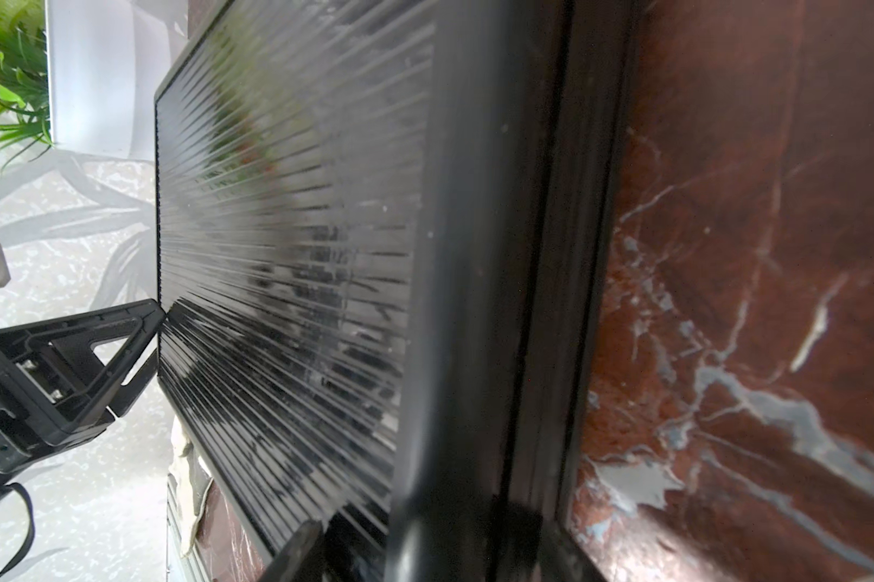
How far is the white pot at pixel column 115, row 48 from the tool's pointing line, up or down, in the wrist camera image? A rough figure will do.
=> Move 6 inches up.
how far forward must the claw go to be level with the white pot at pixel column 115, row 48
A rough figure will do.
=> Approx. 11 inches.
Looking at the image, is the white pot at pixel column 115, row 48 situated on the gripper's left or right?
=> Left.
